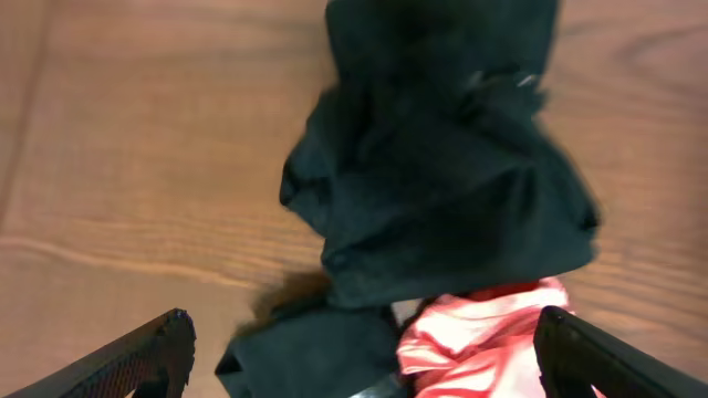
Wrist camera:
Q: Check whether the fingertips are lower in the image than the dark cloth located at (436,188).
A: yep
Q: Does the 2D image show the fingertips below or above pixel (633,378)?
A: above
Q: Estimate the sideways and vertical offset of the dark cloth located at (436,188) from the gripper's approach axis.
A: right: 6.1 centimeters; down: 4.1 centimeters
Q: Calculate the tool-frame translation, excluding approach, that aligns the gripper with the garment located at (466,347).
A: right: 8.7 centimeters; down: 15.7 centimeters
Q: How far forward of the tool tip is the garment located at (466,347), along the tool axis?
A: 13.1 centimeters
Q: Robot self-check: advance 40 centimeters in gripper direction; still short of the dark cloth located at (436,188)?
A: nope
